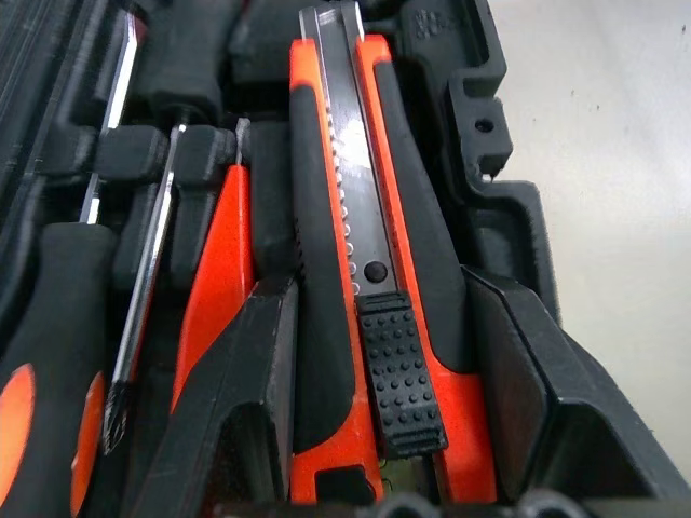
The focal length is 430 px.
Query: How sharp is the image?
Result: Fairly clear, slightly soft
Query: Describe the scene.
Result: A black molded tool case sits on a pale, plain surface. It holds an orange-and-black utility knife, with other orange and black tools and metal shafts to its left. Dark gripper fingers reach in from the bottom on either side of the knife.
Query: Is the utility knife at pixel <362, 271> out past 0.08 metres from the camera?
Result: Yes
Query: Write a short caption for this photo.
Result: A gripper reaches for an orange-and-black utility knife in a black tool case.
